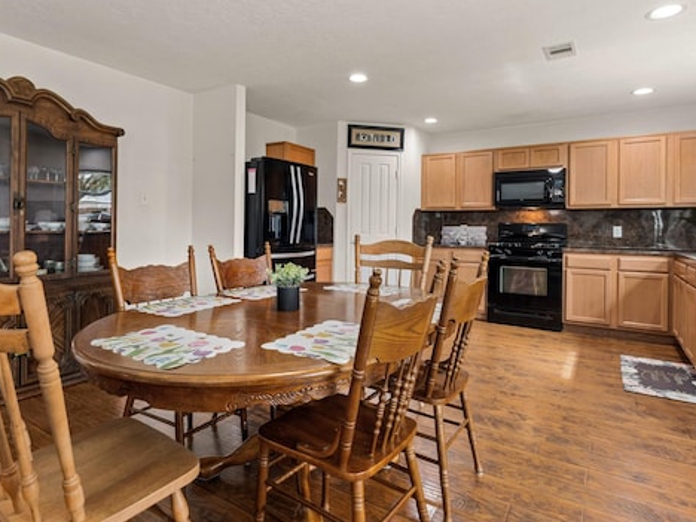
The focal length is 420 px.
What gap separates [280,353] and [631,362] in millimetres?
3773

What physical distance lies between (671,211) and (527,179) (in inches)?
58.0

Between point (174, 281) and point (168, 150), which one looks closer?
point (174, 281)

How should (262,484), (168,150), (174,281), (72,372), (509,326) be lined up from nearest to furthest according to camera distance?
(262,484)
(174,281)
(72,372)
(168,150)
(509,326)

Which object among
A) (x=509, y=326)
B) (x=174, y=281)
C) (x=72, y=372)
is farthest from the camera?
(x=509, y=326)

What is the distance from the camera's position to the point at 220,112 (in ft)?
12.8

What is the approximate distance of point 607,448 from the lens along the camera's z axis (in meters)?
2.41

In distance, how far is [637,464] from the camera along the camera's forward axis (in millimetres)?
2258

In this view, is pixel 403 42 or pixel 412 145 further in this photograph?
pixel 412 145

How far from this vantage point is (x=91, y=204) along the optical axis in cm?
313

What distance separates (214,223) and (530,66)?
3.03m

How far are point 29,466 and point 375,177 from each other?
16.0ft

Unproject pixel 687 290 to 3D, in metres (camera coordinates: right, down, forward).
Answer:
(2.74, 0.23, 3.71)

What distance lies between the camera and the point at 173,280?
7.23 feet

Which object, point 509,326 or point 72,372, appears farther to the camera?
point 509,326

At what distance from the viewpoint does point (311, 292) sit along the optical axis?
2.47 meters

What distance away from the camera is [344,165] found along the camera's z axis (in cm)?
527

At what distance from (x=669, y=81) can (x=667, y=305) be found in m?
2.10

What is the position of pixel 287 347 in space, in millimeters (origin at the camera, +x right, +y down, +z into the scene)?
(-201, 278, 1382)

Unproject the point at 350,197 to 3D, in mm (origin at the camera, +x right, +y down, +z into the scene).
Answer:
(9, -806, 5288)

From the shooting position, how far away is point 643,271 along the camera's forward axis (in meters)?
4.51

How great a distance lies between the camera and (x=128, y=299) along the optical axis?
79.0 inches

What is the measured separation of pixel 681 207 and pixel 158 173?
535cm
